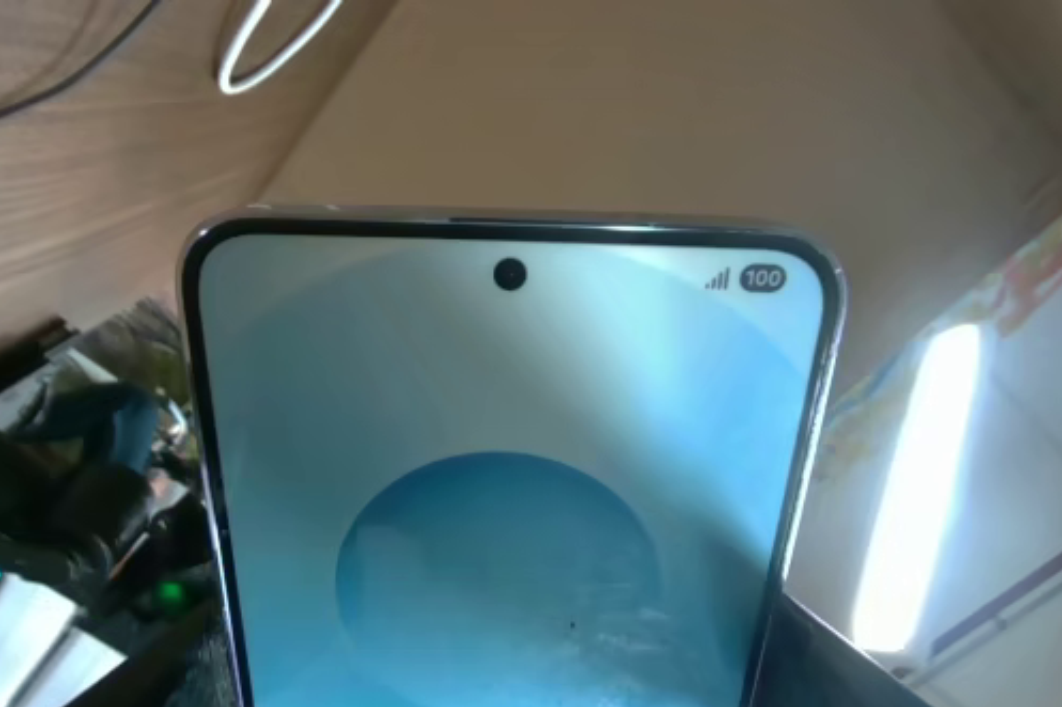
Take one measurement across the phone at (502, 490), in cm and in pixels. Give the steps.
Physical size ≈ 7.4 cm
Opposite edges: (208, 490), (802, 490)
Size in the image = 802 - 208 = 594 px
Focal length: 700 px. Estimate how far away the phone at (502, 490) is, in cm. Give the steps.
Depth = focal length · physical size / size in the image = 700 · 7.4 / 594 = 8.7 cm
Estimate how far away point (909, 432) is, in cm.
219.8
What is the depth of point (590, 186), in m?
0.84
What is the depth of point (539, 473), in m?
0.09
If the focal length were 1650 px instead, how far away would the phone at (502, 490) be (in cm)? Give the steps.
Depth = focal length · physical size / size in the image = 1650 · 7.4 / 594 = 20.6 cm
